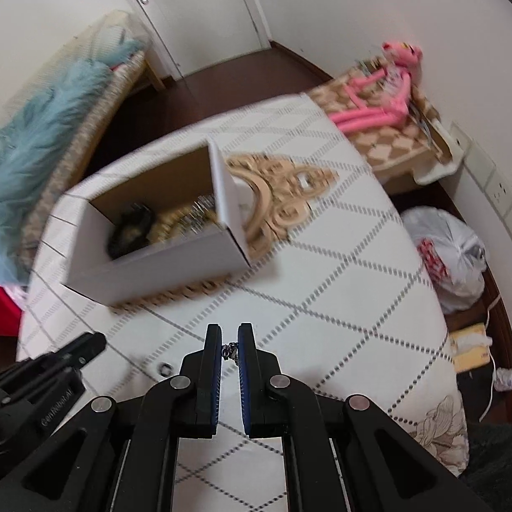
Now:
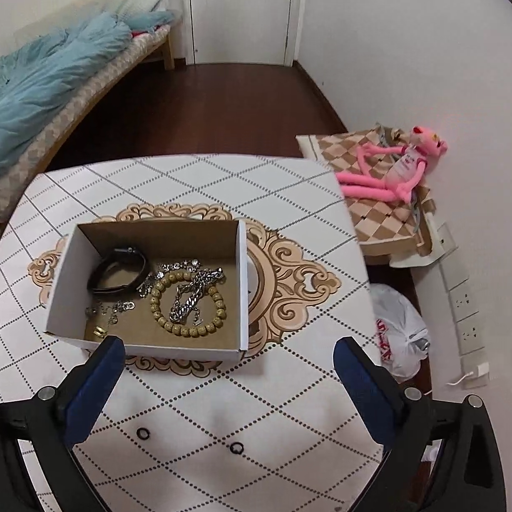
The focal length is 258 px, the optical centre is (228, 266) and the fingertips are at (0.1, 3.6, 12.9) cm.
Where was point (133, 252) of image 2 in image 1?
[138, 208]
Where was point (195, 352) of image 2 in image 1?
[186, 248]
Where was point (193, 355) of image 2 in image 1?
[196, 267]
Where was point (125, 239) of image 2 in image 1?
[127, 199]
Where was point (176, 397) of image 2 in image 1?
[192, 321]
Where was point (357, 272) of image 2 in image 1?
[352, 162]
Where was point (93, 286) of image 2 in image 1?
[111, 250]
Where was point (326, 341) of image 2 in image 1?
[337, 227]
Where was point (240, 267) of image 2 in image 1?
[215, 171]
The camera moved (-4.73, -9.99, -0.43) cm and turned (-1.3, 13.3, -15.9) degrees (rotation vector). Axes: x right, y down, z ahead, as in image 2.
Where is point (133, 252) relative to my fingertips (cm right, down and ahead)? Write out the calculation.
Same point in image 1: (138, 208)
Lens distortion: too large to triangulate
Estimated depth ≈ 26.4 cm
Right of the camera ≈ -10.3 cm
Down from the camera ≈ -1.4 cm
Offset = (right, down, depth) - fingertips = (-10.3, -1.4, 26.4) - (0.1, 3.6, 12.9) = (-10.4, -5.0, 13.5) cm
Would the fingertips close on that exact spot? no
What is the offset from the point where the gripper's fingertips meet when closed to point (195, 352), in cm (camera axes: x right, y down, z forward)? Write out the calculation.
Same point in image 1: (186, 248)
Lens distortion: small
With the camera's turn undone = (186, 248) rotated by (1.3, -13.3, 15.9) degrees = (130, 221)
Shift in y = 221 - 352 = -131 px
Pixels from centre = 221 - 266 = -45 px
Depth = (focal length * move down - pixels from centre * move ahead) / shift = (258 * (-9.99) - (-45) * (-0.43)) / (-131) = (-2577.42 - 19.35) / (-131) = -2596.77 / (-131) = 19.8 cm
Right of the camera ≈ -2.7 cm
Down from the camera ≈ 7.0 cm
Offset = (right, down, depth) - fingertips = (-2.7, 7.0, 19.8) - (0.1, 3.6, 12.9) = (-2.8, 3.4, 6.9) cm
Would the fingertips close on that exact spot? no
